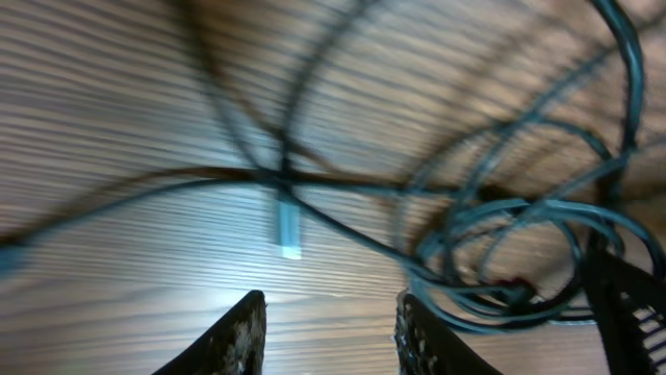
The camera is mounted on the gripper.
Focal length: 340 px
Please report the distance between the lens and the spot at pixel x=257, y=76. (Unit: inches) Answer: Estimated at 4.2 inches.
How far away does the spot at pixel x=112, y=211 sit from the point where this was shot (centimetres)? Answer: 12.8 centimetres, roughly.
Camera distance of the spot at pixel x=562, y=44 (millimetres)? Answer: Estimated at 113 millimetres.
